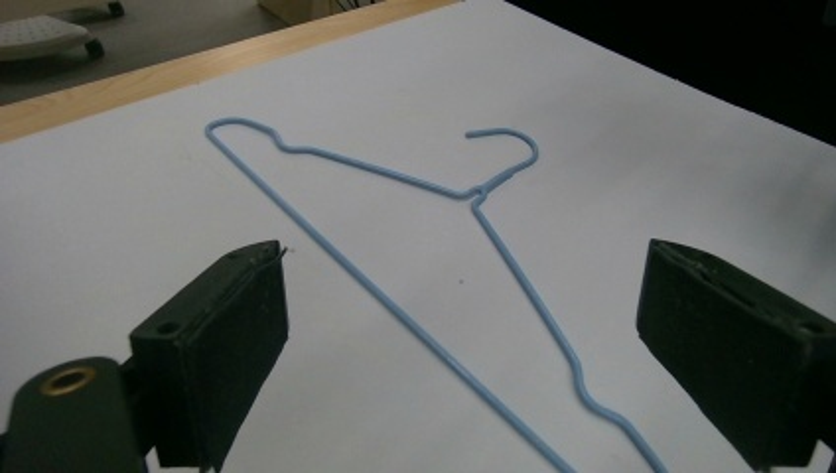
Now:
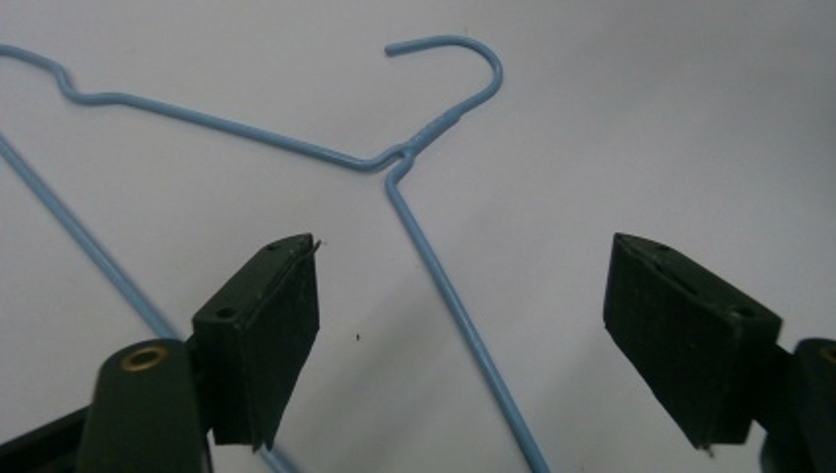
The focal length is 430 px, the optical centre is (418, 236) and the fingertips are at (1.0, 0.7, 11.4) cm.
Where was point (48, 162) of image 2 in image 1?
[273, 181]
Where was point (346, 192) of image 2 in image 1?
[447, 210]
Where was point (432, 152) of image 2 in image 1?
[498, 192]
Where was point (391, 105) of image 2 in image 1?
[471, 164]
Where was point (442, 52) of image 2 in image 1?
[500, 137]
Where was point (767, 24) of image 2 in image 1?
[708, 135]
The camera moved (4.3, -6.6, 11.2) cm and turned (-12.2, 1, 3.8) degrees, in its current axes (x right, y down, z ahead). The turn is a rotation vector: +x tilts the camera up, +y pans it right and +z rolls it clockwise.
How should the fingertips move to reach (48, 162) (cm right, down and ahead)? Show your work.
Match in image 1: (273, 181)
Lens distortion: small
With the camera's turn undone = (273, 181) rotated by (12.2, -1, -3.8) degrees = (250, 94)
Disparity in x = 250 - 48 = 202 px
Pixels from centre = 250 - 418 = -168 px
Depth = (focal length * move right - pixels from centre * move ahead) / disparity = (430 * 4.3 - (-168) * 11.2) / 202 = (1849 - (-1881.6)) / 202 = 3730.6 / 202 = 18.5 cm
Right of the camera: about -16.1 cm
Down from the camera: about -3.2 cm
From the fingertips = (right, down, depth) - fingertips = (-16.1, -3.2, 18.5) - (1.0, 0.7, 11.4) = (-17.1, -3.9, 7.1) cm
Between the fingers? no
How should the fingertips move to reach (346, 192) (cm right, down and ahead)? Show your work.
Match in image 1: (447, 210)
Lens distortion: small
With the camera's turn undone = (447, 210) rotated by (12.2, -1, -3.8) degrees = (435, 114)
Disparity in x = 435 - 346 = 89 px
Pixels from centre = 435 - 418 = 17 px
Depth = (focal length * move right - pixels from centre * move ahead) / disparity = (430 * 4.3 - 17 * 11.2) / 89 = (1849 - 190.4) / 89 = 1658.6 / 89 = 18.6 cm
Right of the camera = (x - centre x) * depth / focal length = (346 - 418) * 18.6 / 430 = -3.1 cm
Down from the camera = (y - centre y) * depth / focal length = (192 - 236) * 18.6 / 430 = -1.9 cm
From the fingertips = (right, down, depth) - fingertips = (-3.1, -1.9, 18.6) - (1.0, 0.7, 11.4) = (-4.1, -2.6, 7.2) cm
Between the fingers? no
